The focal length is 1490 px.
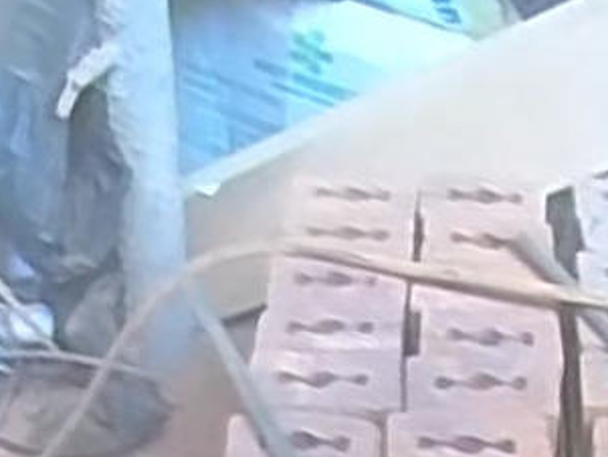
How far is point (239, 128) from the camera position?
1.048 meters

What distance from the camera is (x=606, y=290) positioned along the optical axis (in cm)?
66.9

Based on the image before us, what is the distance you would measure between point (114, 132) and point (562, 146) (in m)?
0.290

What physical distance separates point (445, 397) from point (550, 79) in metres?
0.371

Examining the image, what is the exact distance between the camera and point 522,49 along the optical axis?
0.924 meters

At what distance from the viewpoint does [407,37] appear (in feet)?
3.106

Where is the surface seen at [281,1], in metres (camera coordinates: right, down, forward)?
(-0.014, -0.146, 0.962)

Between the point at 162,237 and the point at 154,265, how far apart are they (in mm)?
19

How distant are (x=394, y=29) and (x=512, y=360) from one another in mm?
364

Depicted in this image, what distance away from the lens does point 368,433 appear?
1.965ft

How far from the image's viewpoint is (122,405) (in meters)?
0.930

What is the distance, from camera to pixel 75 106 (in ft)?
2.916

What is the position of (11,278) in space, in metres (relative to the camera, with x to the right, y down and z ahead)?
(-0.176, 0.030, 0.904)

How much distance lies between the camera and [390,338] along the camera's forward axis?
0.646m

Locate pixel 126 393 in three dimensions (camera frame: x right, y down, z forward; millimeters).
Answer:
(-109, 101, 927)

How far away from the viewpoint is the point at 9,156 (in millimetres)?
848
